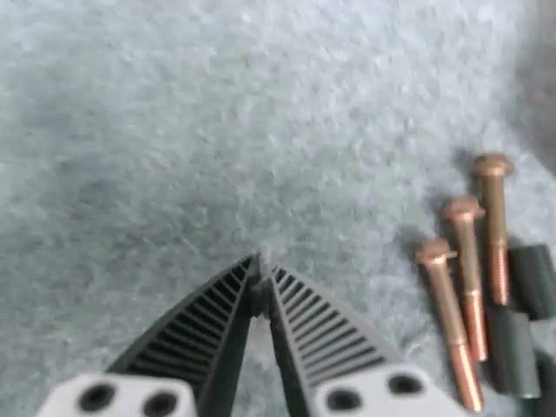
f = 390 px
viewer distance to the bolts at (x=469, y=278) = 18 centimetres
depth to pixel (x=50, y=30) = 22 centimetres
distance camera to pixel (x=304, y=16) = 23 centimetres
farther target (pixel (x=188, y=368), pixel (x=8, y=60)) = pixel (x=8, y=60)
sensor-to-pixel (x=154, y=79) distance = 21 centimetres
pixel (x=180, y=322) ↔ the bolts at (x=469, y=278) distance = 14 centimetres
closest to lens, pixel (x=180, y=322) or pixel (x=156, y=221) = pixel (x=180, y=322)
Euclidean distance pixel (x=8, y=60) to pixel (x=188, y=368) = 21 centimetres
